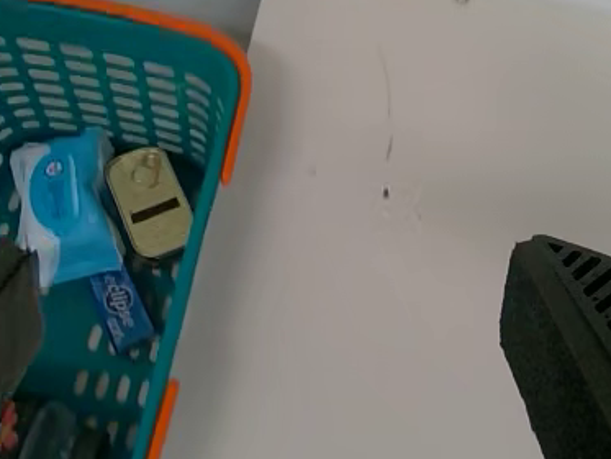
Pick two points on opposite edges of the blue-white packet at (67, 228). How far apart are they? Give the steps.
Real span ≈ 12.9 cm
Endpoints: (57, 138), (73, 280)
Span in the image = √((73 − 57)² + (280 − 138)²) = 143 px
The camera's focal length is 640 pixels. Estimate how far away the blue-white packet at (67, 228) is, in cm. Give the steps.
Distance from the camera = focal length × real span / span in the image = 640 × 12.9 / 143 = 57.7 cm
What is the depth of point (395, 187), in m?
0.489
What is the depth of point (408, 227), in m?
0.477
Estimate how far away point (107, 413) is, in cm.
53.2
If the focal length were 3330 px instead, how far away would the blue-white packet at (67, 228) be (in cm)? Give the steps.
Distance from the camera = focal length × real span / span in the image = 3330 × 12.9 / 143 = 300.4 cm
